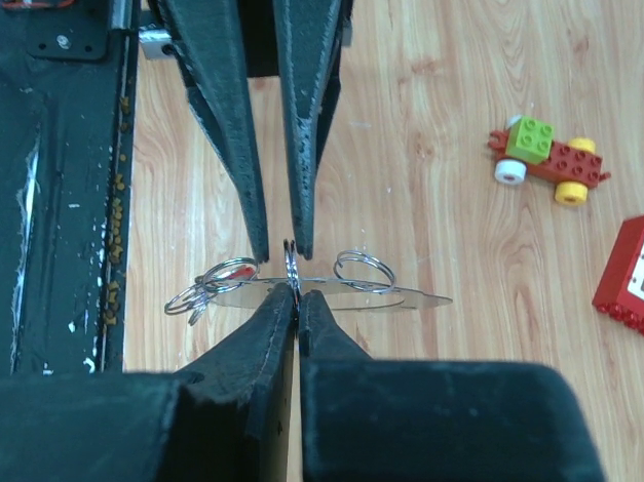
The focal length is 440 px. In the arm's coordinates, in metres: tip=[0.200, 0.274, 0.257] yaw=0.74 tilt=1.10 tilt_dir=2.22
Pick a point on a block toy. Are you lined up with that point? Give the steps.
Block toy: at (642, 296)
Where the gripper would land if it went straight down: (268, 322)
Error right in the image ≈ 0.331 m
Error up in the image ≈ 0.020 m
Image right, in the arm's axes = (cos(yaw), sin(yaw)) = (cos(0.74), sin(0.74)) = (0.738, 0.674)
Image up, in the arm's axes = (-sin(yaw), cos(yaw)) = (-0.674, 0.738)
Move = error right * image right + error up * image up = 0.331 * (0.738, 0.674) + 0.020 * (-0.674, 0.738) = (0.231, 0.238) m
Goal = tip + move = (0.200, 0.274) + (0.231, 0.238) = (0.431, 0.512) m
Distance to move = sqrt(0.231^2 + 0.238^2) = 0.332 m
Lined up (within 0.02 m)? 0.332 >= 0.02, so no
